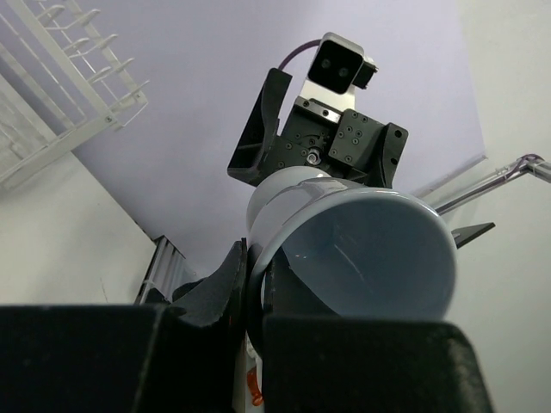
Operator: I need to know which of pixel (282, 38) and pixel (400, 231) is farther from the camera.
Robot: Pixel (282, 38).
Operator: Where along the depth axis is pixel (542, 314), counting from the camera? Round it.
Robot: 129 cm.
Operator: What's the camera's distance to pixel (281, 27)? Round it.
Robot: 68 cm.
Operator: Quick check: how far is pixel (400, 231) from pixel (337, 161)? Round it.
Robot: 16 cm.
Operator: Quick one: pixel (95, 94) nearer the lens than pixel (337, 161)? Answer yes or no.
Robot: No.
